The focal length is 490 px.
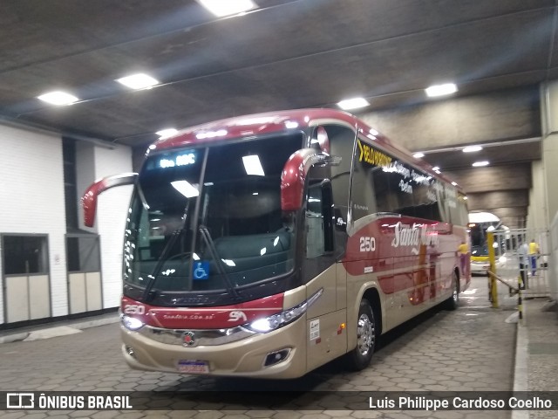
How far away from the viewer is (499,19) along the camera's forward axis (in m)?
8.56

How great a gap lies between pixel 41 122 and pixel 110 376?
29.3 ft

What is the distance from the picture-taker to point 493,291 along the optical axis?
12.8 m

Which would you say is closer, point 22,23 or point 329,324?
point 329,324

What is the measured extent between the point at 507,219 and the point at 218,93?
4549 cm

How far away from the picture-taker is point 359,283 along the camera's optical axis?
666 cm

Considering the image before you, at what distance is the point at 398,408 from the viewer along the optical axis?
17.4 ft

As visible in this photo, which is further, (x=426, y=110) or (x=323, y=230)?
(x=426, y=110)

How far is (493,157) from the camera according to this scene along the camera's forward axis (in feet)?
66.4

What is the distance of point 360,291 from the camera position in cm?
668

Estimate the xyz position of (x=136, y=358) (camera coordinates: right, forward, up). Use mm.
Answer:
(-1634, 5672, -1704)

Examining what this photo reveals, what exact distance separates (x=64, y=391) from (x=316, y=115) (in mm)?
4844

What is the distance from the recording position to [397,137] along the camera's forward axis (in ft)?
45.9

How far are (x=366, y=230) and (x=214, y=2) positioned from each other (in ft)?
13.5

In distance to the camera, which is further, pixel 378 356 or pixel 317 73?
pixel 317 73

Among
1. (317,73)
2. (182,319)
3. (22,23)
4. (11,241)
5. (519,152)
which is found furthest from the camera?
(519,152)

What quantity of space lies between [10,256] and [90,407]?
8.53 metres

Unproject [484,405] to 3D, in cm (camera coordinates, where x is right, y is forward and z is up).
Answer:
(220, 530, -210)

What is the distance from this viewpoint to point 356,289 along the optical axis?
6.54 metres

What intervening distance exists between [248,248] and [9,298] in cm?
979

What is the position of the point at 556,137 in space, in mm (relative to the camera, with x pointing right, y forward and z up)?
(6794, 12109, 1760)

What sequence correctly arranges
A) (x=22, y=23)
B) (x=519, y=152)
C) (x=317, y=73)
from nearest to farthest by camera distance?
(x=22, y=23)
(x=317, y=73)
(x=519, y=152)

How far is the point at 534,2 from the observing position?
809cm
